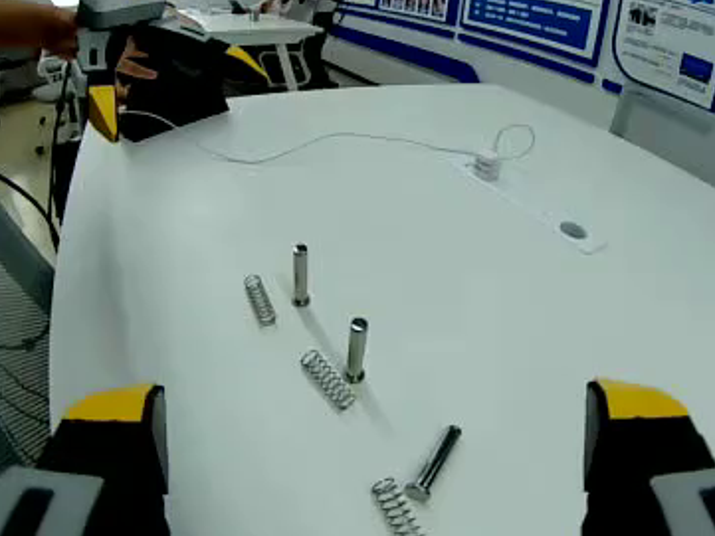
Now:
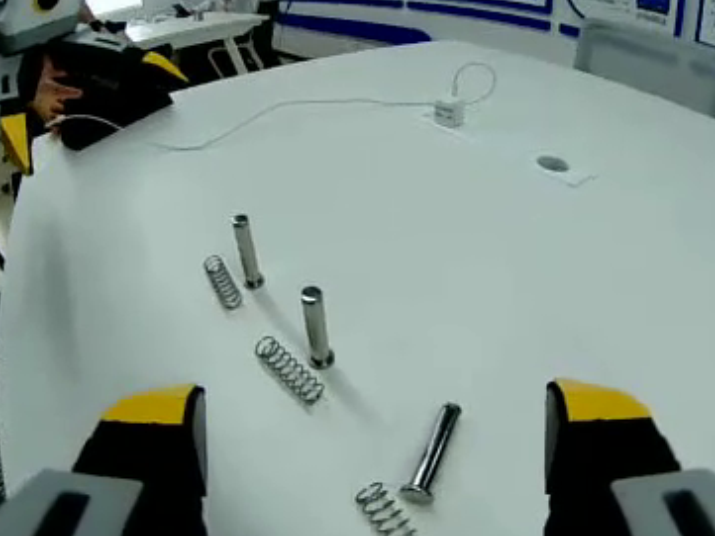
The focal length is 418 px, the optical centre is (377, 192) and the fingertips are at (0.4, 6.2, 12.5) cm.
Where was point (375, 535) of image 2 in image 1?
[383, 519]
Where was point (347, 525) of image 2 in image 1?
[361, 511]
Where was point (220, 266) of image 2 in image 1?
[259, 284]
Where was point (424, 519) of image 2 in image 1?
[422, 512]
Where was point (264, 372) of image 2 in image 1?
[306, 379]
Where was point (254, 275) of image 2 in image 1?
[302, 295]
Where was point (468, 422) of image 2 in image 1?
[464, 442]
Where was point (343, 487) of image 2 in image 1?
[361, 479]
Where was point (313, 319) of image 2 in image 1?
[355, 344]
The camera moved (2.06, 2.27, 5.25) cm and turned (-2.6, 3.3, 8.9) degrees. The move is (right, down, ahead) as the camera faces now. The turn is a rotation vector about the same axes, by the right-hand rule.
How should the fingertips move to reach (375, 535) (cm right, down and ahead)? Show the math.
Match in image 1: (383, 519)
Lens distortion: too large to triangulate
Estimated depth ≈ 14.4 cm
Right of the camera ≈ -0.1 cm
Down from the camera ≈ 15.7 cm
Offset = (right, down, depth) - fingertips = (-0.1, 15.7, 14.4) - (0.4, 6.2, 12.5) = (-0.5, 9.5, 1.9) cm
Between the fingers? no
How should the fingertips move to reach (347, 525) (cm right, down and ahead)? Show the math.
Match in image 1: (361, 511)
Lens distortion: too large to triangulate
Estimated depth ≈ 14.9 cm
Right of the camera ≈ -1.4 cm
Down from the camera ≈ 15.5 cm
Offset = (right, down, depth) - fingertips = (-1.4, 15.5, 14.9) - (0.4, 6.2, 12.5) = (-1.8, 9.3, 2.4) cm
Between the fingers? no
